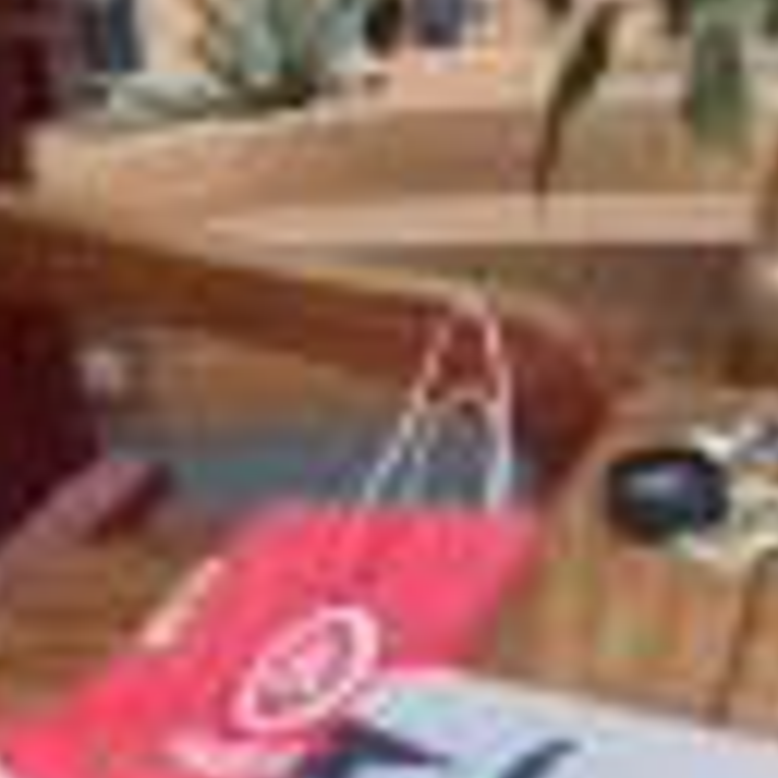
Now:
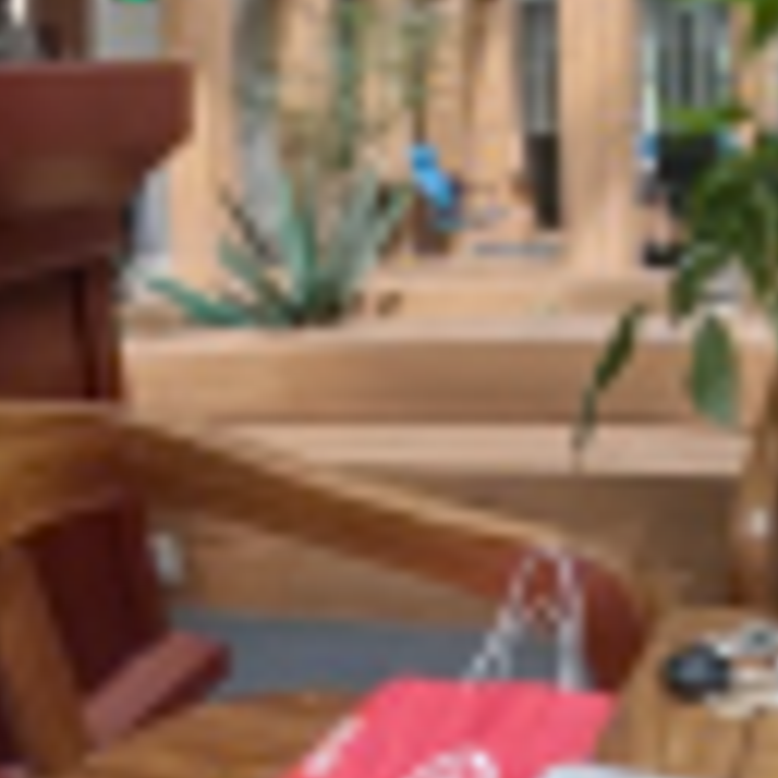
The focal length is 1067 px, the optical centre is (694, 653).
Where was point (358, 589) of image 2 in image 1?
[321, 392]
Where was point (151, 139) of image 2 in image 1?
out of view
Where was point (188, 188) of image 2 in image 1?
out of view
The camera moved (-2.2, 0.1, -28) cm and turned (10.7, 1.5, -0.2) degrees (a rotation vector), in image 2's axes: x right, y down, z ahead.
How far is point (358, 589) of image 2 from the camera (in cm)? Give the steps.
In image 1: (321, 392)
Lens distortion: too large to triangulate
Depth by eye ≈ 205.7 cm
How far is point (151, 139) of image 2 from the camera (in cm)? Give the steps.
In image 1: out of view, so can't triangulate
Depth by eye ≈ 129.9 cm
